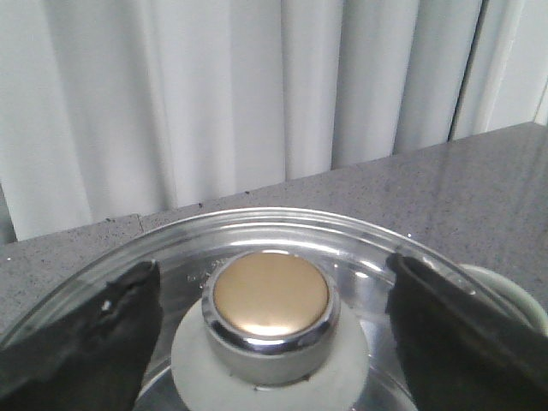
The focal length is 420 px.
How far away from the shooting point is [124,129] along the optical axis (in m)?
0.460

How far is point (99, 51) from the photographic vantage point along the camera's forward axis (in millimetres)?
409

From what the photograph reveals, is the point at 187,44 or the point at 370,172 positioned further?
the point at 370,172

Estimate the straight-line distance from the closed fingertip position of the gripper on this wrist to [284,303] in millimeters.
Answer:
18

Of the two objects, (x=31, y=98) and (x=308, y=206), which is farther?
(x=308, y=206)

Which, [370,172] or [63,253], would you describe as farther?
[370,172]

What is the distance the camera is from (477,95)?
0.672 metres

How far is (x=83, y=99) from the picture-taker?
416mm

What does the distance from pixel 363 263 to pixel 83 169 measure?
333mm

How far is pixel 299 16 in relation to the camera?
486mm

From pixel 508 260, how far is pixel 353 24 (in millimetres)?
334

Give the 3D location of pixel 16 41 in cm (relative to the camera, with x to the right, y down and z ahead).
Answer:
(-22.1, -12.6, 36.5)

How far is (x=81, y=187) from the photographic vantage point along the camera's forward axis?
461 millimetres

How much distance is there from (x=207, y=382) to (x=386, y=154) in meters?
0.559

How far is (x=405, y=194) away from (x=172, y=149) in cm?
30.3

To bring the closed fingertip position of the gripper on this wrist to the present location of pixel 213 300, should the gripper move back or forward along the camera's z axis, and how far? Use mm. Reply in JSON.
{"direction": "forward", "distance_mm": 19}

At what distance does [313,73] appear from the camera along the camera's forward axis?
1.700ft

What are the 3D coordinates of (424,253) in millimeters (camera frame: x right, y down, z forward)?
(84, 36, 239)

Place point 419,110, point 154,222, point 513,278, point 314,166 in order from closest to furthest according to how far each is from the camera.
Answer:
point 513,278
point 154,222
point 314,166
point 419,110

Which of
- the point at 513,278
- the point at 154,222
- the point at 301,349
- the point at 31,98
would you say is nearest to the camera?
the point at 301,349

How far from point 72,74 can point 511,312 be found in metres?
0.396

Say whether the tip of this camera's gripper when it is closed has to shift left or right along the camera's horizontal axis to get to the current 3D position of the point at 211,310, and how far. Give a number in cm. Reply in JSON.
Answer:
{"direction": "left", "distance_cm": 1.9}

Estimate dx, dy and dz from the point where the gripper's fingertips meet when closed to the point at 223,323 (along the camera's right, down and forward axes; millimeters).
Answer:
(-15, 8, 12)

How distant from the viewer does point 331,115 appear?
0.561 meters

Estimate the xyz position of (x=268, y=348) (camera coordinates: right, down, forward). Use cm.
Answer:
(-0.2, 4.6, 12.2)

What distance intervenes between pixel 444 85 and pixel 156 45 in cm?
42.4

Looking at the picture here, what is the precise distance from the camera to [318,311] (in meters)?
0.132
